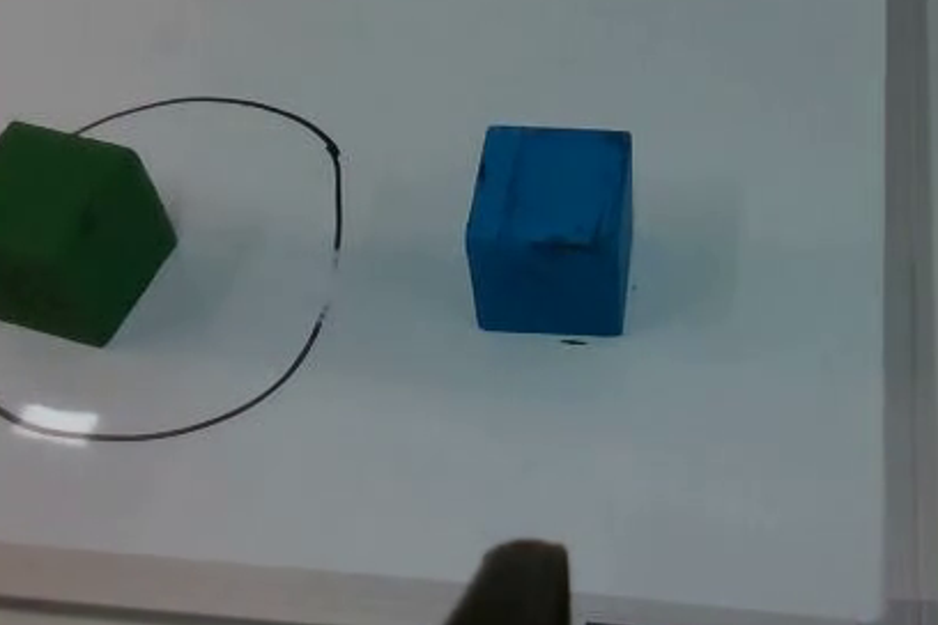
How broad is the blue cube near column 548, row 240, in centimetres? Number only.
5.4
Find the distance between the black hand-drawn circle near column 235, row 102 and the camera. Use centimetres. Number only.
56.1
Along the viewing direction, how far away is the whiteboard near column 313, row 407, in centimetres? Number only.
46.5
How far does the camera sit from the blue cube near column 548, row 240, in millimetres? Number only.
440
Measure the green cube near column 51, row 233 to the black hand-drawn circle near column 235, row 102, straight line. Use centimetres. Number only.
12.7
